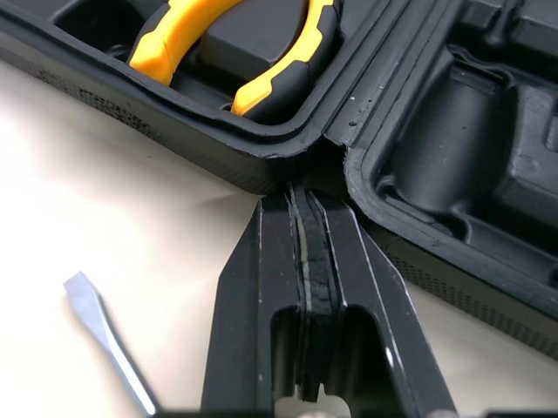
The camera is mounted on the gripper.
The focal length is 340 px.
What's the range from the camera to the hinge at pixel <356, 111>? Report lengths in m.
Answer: 0.091m.
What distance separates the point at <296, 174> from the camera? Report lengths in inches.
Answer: 3.5in.
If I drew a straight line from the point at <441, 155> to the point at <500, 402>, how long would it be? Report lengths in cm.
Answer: 7.1cm.
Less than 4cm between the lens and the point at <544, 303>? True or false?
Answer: False.
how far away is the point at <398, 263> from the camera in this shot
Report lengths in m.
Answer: 0.088m.
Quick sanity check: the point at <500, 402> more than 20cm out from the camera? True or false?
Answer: False.
